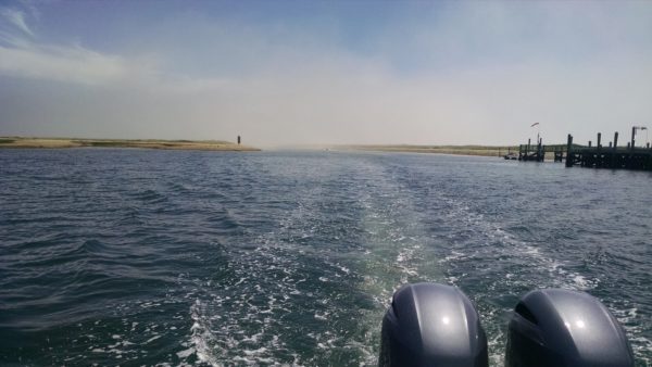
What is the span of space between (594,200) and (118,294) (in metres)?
27.3

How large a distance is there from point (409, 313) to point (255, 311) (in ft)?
13.9

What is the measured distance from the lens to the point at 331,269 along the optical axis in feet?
31.1

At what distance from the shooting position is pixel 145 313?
6988 millimetres

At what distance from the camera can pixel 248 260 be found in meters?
10.2

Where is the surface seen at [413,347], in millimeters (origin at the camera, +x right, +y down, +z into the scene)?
(759, 1429, 3494)

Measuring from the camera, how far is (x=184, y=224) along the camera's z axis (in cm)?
1434

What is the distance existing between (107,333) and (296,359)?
3.03m

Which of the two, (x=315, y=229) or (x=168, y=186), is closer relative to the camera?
(x=315, y=229)

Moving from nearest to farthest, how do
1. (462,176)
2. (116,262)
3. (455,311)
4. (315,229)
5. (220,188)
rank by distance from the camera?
(455,311) < (116,262) < (315,229) < (220,188) < (462,176)

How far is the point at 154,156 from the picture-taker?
69.6 meters

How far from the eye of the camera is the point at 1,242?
11.4 meters

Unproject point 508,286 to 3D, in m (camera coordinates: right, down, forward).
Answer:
(4.04, 2.28, 8.93)

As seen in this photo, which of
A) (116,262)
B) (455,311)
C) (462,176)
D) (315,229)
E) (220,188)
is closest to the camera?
(455,311)

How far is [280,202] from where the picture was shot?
19.9 meters

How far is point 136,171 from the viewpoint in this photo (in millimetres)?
37219

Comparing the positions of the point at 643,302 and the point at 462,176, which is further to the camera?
the point at 462,176

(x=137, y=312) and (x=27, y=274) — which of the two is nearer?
(x=137, y=312)

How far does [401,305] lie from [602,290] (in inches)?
300

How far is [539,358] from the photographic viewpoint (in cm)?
360

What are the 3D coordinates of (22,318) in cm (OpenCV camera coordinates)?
(-506, 225, 670)

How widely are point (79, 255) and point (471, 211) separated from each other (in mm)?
15972

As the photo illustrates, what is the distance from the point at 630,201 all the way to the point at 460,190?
10215 mm
